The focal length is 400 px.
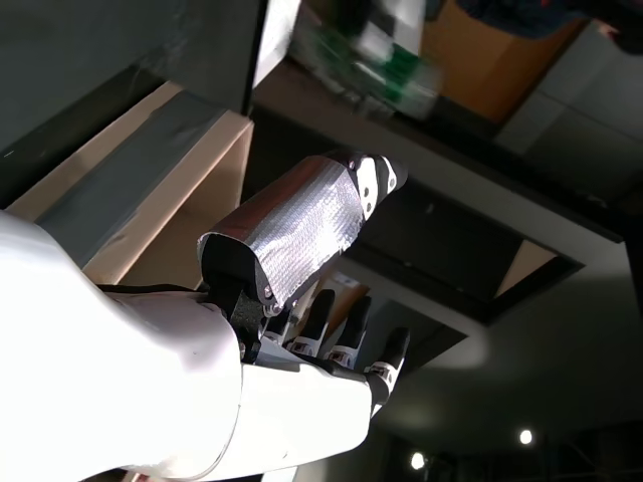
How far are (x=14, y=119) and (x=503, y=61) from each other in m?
2.17

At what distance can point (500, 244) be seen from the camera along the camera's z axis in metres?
2.62

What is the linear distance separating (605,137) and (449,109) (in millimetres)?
771

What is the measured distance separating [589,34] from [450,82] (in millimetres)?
628

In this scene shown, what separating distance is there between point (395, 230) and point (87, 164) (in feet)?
8.35

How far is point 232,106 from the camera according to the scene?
600 millimetres

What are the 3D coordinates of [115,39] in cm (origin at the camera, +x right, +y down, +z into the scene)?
(-15.9, -15.5, 29.5)

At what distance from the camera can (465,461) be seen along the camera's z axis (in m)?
4.07

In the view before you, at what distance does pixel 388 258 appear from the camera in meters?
2.85

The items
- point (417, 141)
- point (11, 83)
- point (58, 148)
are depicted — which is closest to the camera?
point (11, 83)

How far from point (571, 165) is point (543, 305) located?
2.836 ft

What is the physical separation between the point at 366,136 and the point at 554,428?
2.95 m

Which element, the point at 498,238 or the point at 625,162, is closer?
the point at 625,162

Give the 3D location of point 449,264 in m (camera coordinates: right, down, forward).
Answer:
(0.880, 0.147, 2.778)

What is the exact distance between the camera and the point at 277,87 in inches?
77.95

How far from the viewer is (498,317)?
260.4 cm

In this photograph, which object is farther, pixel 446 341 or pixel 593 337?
pixel 446 341

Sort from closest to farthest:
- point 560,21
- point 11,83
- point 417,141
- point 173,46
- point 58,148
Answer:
1. point 11,83
2. point 58,148
3. point 173,46
4. point 560,21
5. point 417,141

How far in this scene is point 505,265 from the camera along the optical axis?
2.68 meters

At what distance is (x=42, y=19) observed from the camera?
23.0cm

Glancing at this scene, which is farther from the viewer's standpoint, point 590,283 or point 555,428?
point 555,428

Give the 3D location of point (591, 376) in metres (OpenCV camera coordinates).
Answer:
(1.836, 0.913, 2.687)

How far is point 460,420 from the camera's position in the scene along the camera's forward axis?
11.898 feet
